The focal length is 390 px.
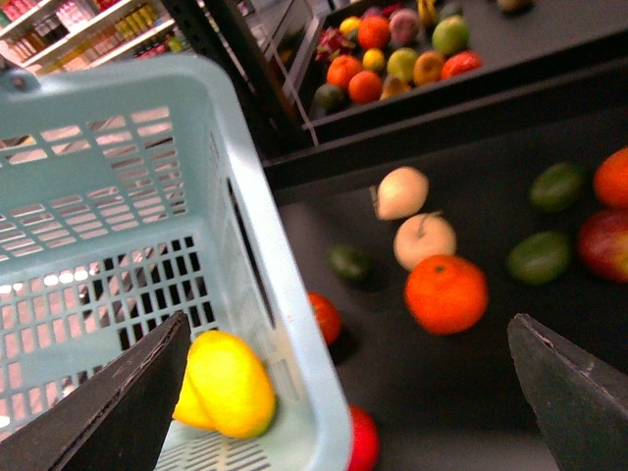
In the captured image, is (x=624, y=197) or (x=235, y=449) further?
(x=624, y=197)

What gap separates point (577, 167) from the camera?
0.53 meters

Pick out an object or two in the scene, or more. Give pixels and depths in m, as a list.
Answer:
- lemon (223, 383): 0.282 m

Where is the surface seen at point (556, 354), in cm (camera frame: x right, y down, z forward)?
(5.1, 2.4, 8.1)

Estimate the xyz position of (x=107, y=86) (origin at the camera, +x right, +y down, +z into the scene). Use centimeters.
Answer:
(-12.4, -9.2, 23.4)

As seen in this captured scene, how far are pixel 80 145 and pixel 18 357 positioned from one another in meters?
0.22

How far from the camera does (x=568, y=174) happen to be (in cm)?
51.8

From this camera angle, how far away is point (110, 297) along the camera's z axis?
0.38 m

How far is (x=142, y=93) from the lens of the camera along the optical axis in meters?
0.24

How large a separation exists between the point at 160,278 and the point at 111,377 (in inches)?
13.67

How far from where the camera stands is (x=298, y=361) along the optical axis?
0.21m

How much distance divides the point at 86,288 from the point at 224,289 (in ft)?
0.44

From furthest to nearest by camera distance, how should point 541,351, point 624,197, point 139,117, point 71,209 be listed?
point 624,197
point 71,209
point 139,117
point 541,351

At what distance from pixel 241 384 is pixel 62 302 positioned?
21.3 cm

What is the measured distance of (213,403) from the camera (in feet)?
0.92

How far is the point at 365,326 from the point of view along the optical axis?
21.91 inches

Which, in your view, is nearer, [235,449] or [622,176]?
[235,449]

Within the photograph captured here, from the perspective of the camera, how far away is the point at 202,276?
39.2 cm
